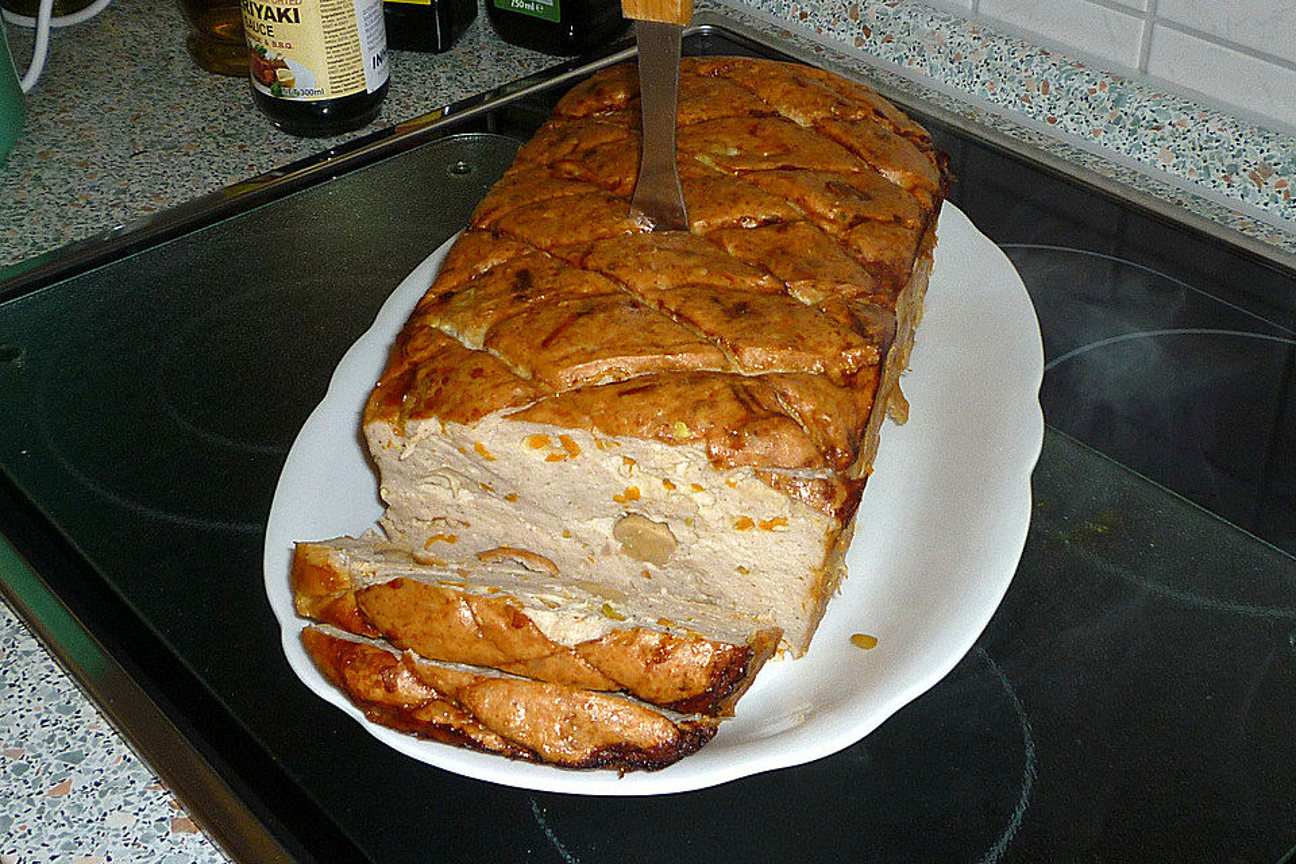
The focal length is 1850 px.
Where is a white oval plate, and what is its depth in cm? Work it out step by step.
Position in the image: (891, 555)
Opposite edges: (276, 614), (1026, 490)
Span in the image = sqrt((1026 - 276)^2 + (614 - 490)^2) = 760 px
Real span: about 24.7 cm
Distance from the camera = focal length * real span / span in the image = 1850 * 24.7 / 760 = 60.1 cm
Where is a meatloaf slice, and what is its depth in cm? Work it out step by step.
Position in the image: (532, 624)
Opposite edges: (293, 575), (759, 668)
Span in the image = sqrt((759 - 293)^2 + (668 - 575)^2) = 475 px
Real span: about 13.6 cm
Distance from the camera = focal length * real span / span in the image = 1850 * 13.6 / 475 = 53.0 cm
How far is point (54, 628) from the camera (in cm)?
57.0
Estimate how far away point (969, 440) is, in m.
0.627
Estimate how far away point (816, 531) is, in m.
0.545
